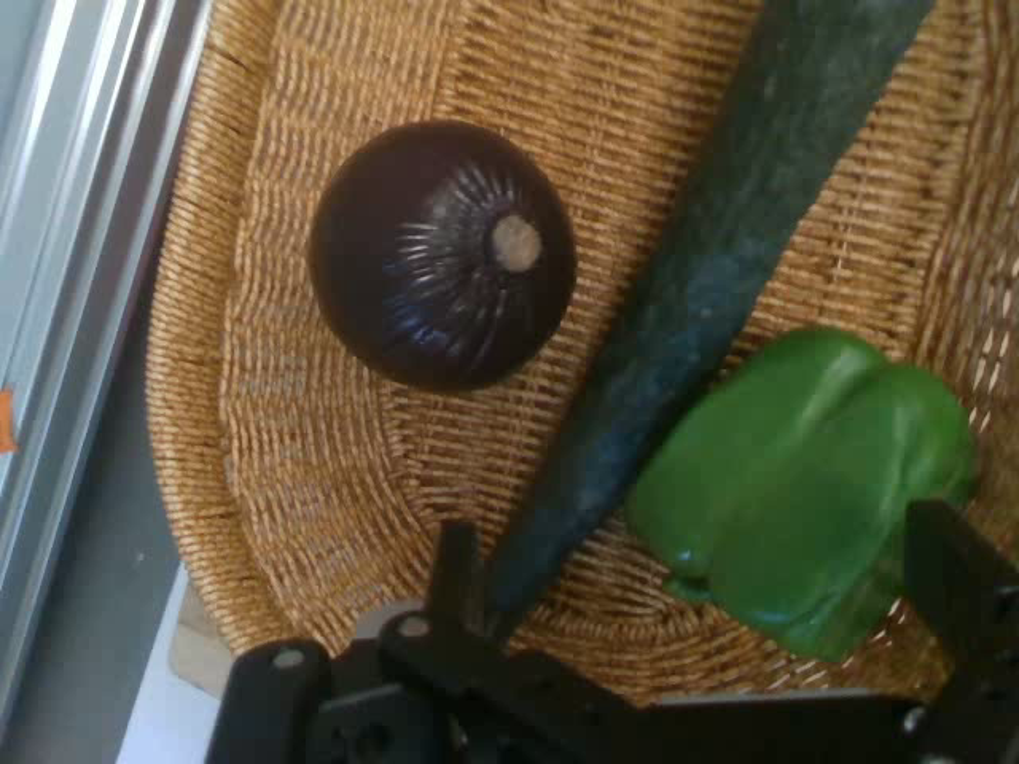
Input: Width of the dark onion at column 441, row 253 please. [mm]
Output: 80 millimetres
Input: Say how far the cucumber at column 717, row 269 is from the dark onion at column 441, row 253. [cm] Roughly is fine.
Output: 8 centimetres
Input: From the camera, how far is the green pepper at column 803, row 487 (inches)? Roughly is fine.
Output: 10 inches
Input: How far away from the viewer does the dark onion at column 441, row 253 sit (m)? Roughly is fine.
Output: 0.27 metres
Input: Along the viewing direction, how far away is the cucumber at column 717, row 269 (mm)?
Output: 269 millimetres
